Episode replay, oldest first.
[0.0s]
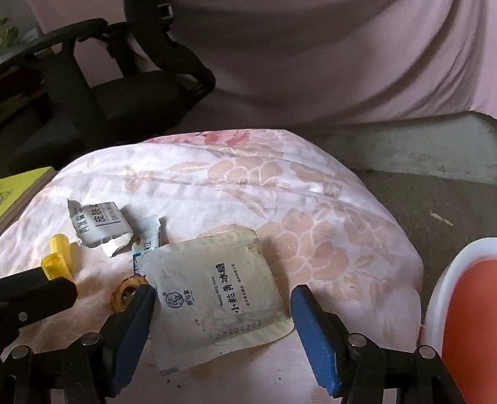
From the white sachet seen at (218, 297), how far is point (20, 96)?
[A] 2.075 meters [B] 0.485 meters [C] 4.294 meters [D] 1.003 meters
[D]
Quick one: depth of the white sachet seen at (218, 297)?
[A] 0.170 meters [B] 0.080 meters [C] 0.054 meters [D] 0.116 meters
[D]
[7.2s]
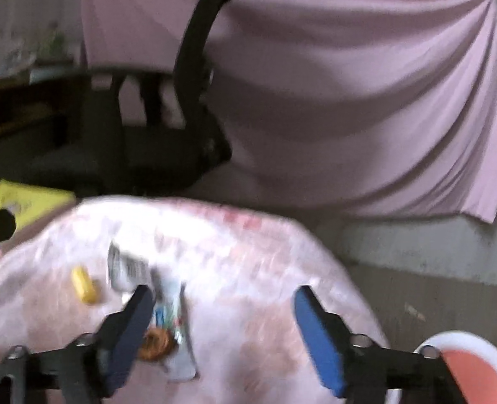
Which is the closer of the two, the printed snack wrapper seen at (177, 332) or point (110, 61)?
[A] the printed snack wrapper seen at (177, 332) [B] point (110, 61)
[A]
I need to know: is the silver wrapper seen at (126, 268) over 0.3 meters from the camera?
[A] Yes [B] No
[B]
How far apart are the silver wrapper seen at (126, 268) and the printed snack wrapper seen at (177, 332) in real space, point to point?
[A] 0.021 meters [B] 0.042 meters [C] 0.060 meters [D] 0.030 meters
[C]
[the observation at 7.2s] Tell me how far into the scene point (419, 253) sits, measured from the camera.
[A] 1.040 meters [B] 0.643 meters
[A]
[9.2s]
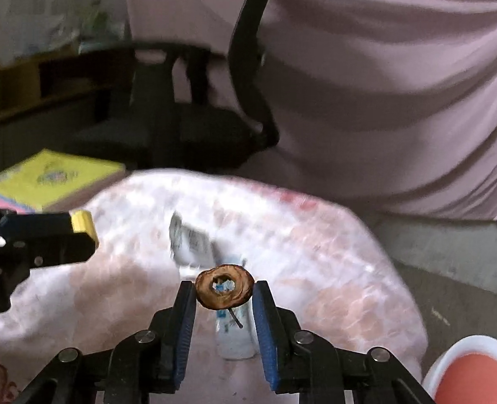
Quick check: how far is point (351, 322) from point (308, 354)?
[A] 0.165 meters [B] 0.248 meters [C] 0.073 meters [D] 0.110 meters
[D]
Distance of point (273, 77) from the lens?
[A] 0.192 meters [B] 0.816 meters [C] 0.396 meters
[B]
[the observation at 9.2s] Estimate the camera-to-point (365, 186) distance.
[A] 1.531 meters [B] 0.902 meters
[B]
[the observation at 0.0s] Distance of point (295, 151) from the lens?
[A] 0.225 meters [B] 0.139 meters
[A]
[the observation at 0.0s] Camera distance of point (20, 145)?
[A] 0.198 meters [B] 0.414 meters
[B]
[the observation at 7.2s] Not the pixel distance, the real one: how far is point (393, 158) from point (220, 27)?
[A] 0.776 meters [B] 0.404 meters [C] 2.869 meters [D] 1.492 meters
[A]
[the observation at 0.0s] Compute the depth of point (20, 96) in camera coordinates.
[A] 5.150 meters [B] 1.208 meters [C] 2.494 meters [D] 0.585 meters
[D]
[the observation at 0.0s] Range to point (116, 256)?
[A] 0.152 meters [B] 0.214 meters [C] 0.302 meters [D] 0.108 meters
[A]
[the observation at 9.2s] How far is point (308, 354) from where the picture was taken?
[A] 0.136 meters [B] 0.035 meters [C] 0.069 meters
[C]
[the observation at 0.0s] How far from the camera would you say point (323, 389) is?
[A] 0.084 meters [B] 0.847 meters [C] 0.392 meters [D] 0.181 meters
[A]
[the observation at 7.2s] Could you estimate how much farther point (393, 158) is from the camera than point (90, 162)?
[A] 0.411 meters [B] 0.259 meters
[A]
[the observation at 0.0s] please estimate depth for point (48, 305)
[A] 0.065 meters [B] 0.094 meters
[B]
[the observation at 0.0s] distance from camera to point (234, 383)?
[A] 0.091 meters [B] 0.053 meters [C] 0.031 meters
[A]
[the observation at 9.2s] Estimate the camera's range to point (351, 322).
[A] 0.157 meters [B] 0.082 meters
[A]
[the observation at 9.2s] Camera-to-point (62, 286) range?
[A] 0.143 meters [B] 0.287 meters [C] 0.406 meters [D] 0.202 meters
[A]
